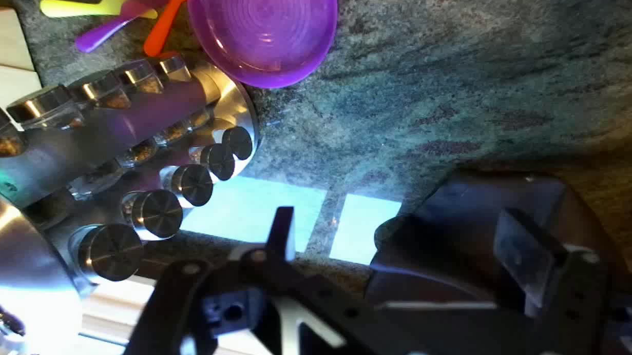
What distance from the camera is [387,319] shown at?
0.259ft

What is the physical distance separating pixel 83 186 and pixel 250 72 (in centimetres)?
25.4

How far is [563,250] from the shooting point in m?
0.123

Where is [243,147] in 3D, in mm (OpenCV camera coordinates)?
(-94, -39, 488)

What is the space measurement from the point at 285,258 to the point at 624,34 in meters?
0.470

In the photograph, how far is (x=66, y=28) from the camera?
0.551 meters

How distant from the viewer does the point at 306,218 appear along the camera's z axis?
24.28 inches

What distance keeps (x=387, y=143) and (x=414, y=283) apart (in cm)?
20.4

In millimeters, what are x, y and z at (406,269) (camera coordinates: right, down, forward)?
(129, 131, 532)

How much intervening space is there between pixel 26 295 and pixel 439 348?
0.283 metres

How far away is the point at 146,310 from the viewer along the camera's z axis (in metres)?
0.092

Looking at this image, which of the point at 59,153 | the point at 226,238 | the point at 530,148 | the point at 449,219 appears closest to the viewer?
the point at 59,153

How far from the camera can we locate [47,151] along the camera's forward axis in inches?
12.02

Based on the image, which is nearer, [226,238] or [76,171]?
[76,171]

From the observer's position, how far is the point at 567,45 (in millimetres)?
414

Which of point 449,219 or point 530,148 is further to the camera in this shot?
point 449,219

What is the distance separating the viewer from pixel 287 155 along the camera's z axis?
0.565 metres

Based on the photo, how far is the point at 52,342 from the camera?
28.3cm

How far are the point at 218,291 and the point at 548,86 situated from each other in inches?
18.35

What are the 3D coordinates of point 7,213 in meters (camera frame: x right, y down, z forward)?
(-0.199, 0.023, 0.247)

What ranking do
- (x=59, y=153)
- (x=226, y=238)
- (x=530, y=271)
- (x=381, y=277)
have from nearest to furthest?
(x=530, y=271)
(x=59, y=153)
(x=381, y=277)
(x=226, y=238)

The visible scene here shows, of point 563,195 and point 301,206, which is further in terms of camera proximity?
point 301,206

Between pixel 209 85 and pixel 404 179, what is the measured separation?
0.295 metres
